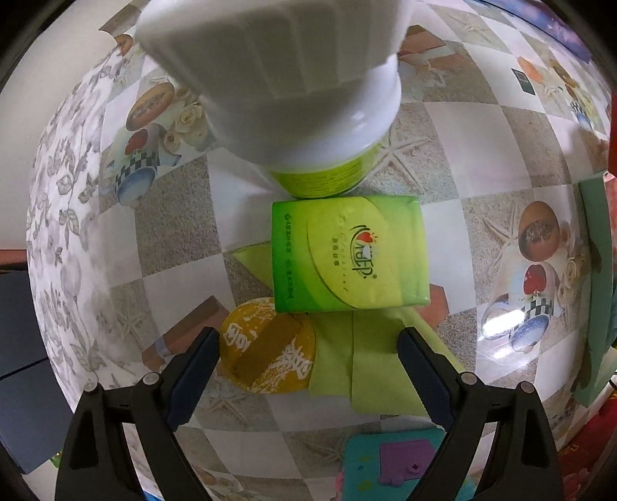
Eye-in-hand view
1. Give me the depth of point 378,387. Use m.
approx. 0.105 m
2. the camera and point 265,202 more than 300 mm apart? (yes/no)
no
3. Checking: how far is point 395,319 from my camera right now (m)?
approx. 0.103 m
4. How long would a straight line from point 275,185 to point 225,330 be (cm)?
approx. 7.1 cm
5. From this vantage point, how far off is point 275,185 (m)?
approx. 0.106 m
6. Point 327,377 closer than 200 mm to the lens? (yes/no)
yes
